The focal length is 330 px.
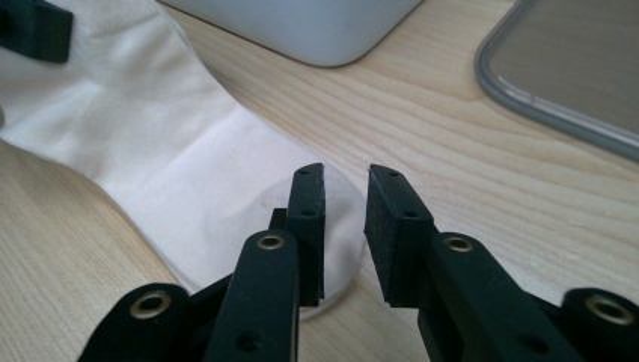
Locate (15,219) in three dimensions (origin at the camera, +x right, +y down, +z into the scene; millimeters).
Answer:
(-149, 19, 160)

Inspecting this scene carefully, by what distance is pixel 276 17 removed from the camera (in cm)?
18.1

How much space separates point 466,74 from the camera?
0.593 feet

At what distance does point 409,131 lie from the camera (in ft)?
0.536

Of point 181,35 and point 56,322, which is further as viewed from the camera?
point 181,35

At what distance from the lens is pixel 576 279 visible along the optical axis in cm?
11.9

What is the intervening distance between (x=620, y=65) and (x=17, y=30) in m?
0.276

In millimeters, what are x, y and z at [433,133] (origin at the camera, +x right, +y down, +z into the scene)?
(56, -23, 161)

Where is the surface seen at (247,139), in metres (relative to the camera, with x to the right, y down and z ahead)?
(-0.035, -0.020, 0.161)

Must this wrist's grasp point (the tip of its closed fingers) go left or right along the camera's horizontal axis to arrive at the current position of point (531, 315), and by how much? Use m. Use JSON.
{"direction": "right", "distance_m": 0.023}

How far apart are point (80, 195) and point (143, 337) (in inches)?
5.96

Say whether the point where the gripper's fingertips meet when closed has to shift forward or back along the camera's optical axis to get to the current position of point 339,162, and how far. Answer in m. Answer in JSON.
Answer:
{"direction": "forward", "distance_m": 0.046}

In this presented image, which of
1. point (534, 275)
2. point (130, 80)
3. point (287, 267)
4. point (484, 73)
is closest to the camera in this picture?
point (287, 267)

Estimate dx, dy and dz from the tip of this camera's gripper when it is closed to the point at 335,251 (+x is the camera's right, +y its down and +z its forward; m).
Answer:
(-0.003, 0.018, 0.003)

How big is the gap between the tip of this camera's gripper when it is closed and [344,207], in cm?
1.5

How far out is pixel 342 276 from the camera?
0.118m

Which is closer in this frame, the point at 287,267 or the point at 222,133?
the point at 287,267

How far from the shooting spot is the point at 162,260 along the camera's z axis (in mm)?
140

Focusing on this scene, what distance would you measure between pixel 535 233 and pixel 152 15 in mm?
188

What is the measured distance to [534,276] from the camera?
0.121 metres

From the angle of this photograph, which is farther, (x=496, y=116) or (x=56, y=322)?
(x=496, y=116)

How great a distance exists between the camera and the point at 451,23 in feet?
0.678

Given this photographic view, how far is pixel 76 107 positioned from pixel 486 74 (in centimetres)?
20.0

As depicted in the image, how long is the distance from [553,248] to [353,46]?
13.6 cm

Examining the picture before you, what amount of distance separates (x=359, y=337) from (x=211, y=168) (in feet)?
0.316

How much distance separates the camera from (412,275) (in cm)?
7.3

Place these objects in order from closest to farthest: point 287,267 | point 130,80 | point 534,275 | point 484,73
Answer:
1. point 287,267
2. point 534,275
3. point 130,80
4. point 484,73
